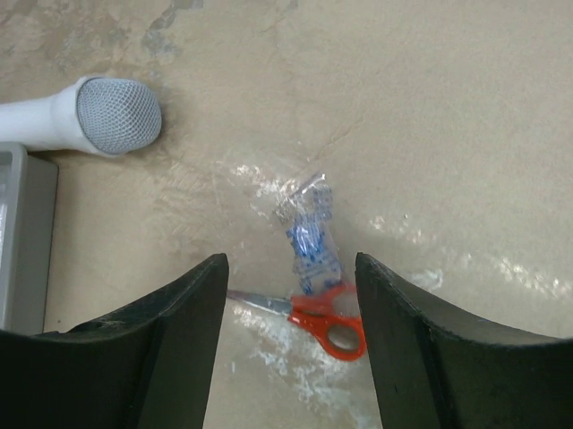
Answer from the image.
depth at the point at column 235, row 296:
21.6 cm
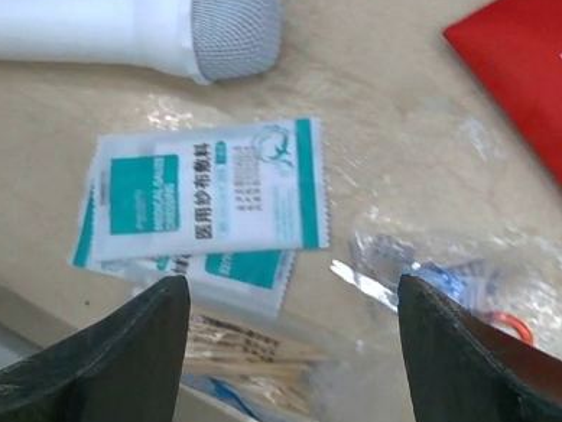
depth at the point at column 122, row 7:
23.0 cm
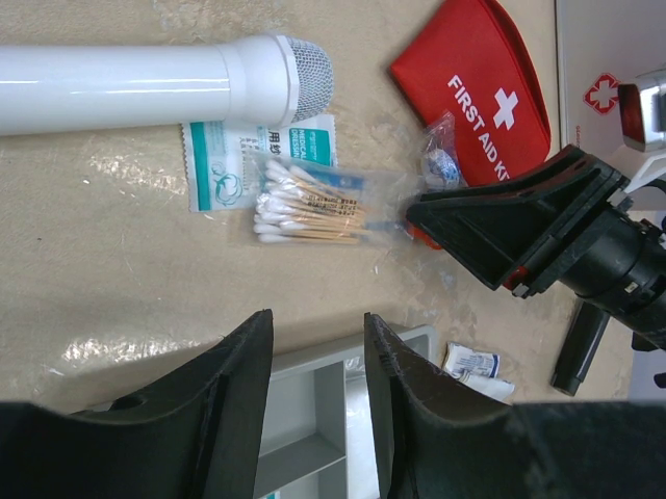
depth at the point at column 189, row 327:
22.9 cm
